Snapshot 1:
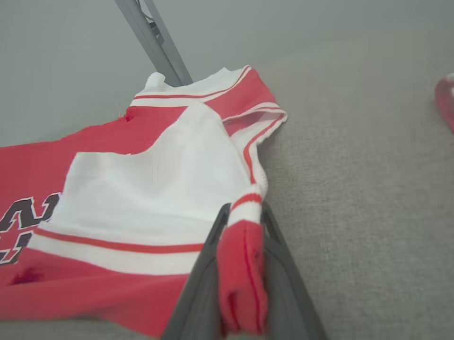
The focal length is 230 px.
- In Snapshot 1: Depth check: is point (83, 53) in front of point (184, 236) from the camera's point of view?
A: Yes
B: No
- B
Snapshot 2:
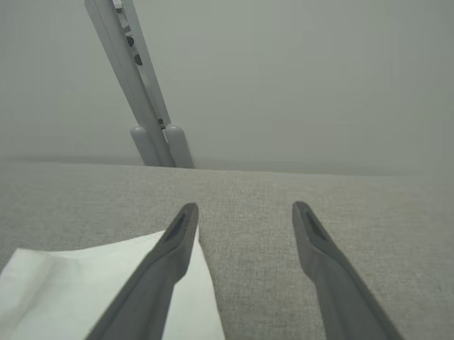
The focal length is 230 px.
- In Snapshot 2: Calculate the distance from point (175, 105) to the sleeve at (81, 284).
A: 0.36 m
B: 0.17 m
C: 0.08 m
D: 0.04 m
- A
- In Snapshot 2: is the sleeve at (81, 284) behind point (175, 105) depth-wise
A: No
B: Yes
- A
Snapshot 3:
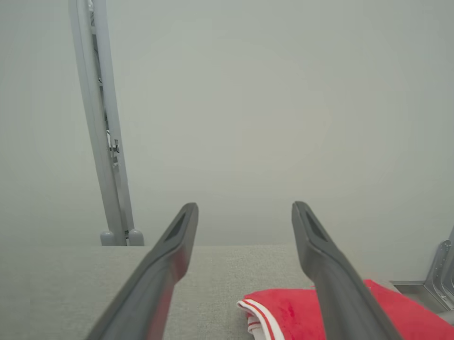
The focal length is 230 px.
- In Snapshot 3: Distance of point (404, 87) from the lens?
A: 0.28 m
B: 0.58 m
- B
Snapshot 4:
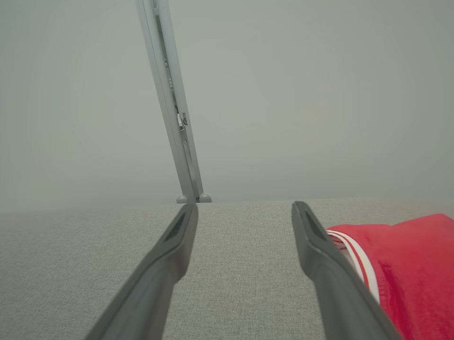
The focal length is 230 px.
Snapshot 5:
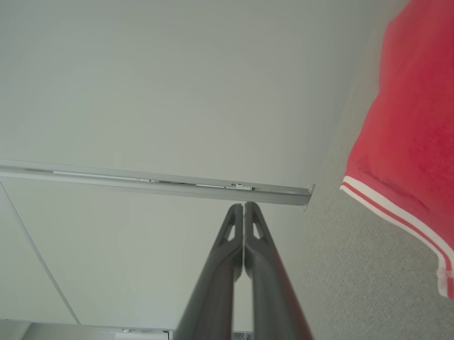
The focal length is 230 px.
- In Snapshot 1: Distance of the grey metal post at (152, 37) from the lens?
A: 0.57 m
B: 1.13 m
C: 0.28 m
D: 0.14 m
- A
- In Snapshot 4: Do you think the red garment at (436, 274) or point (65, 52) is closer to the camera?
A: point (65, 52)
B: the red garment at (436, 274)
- B
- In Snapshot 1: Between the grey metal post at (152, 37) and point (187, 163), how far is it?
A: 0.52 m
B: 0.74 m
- A
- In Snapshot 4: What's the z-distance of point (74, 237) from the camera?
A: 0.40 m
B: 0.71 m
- A
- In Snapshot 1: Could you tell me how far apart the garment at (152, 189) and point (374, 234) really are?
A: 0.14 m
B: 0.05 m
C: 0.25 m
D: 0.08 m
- A
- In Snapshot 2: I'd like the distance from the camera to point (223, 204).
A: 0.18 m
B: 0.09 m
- A
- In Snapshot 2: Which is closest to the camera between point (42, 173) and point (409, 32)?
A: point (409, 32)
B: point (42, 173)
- B
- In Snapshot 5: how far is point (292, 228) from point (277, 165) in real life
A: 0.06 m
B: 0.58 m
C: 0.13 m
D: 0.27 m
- D
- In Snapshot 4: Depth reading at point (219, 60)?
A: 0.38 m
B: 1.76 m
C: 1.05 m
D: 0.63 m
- D
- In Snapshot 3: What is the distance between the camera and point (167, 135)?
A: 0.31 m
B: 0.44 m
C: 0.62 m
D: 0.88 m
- C
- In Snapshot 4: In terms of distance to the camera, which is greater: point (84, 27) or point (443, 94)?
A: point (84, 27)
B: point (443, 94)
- A
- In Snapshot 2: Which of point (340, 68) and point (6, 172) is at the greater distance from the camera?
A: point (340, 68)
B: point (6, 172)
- A
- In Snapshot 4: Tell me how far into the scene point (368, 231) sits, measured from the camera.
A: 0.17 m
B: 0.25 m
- B
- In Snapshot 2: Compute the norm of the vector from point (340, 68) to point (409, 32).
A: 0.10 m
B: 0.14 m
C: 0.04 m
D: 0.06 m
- A
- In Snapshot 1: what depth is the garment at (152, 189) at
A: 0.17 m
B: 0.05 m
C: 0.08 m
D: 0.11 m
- A
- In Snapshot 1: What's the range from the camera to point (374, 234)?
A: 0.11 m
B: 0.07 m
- A
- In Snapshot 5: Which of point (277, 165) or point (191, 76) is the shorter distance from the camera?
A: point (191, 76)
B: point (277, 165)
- A
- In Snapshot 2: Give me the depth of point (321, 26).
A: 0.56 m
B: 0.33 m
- B
